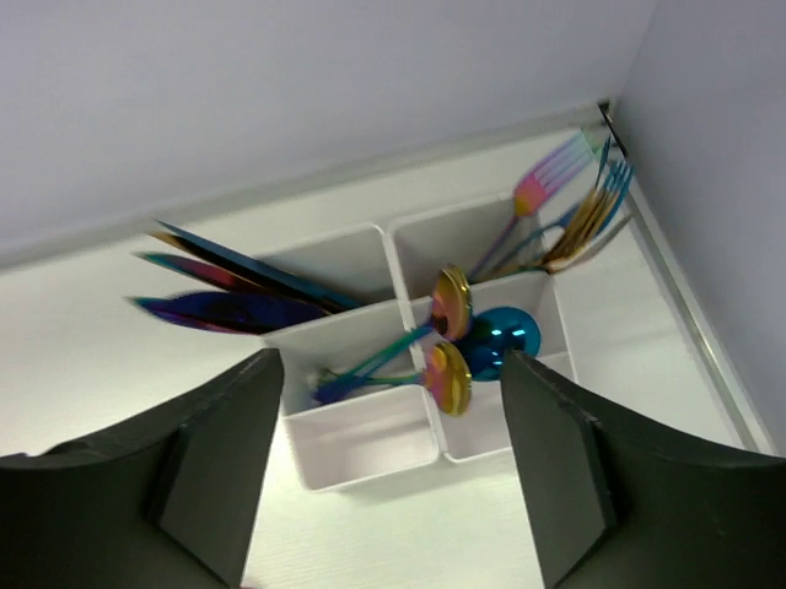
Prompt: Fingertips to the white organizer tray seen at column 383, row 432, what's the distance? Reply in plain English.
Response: 25.5 centimetres in a straight line.

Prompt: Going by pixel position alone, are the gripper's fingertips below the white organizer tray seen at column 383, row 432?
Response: No.

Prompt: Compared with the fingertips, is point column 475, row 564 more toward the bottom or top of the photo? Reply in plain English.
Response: Point column 475, row 564 is nearer the bottom of the photo than the fingertips.

